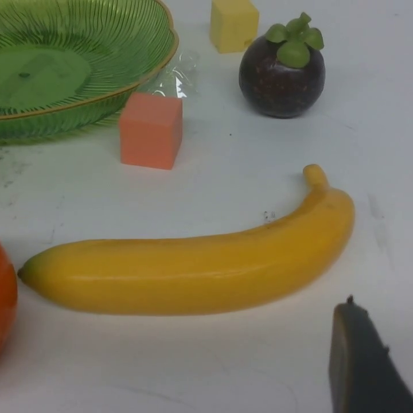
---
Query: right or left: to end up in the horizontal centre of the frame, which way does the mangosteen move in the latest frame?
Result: left
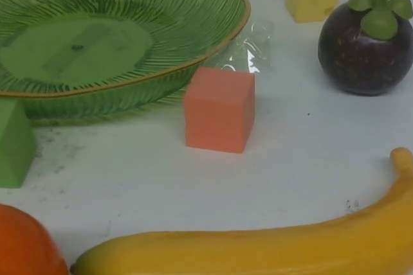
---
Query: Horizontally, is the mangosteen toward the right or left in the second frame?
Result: right
